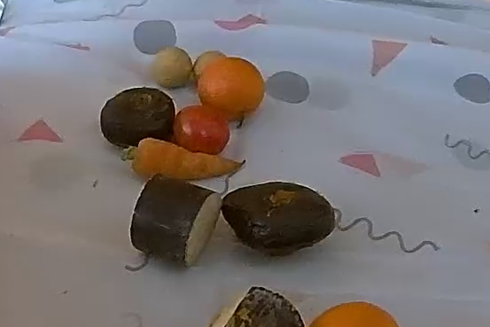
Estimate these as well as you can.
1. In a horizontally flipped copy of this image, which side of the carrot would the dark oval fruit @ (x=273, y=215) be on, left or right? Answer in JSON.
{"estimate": "left"}
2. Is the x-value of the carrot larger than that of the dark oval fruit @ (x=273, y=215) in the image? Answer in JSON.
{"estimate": "no"}
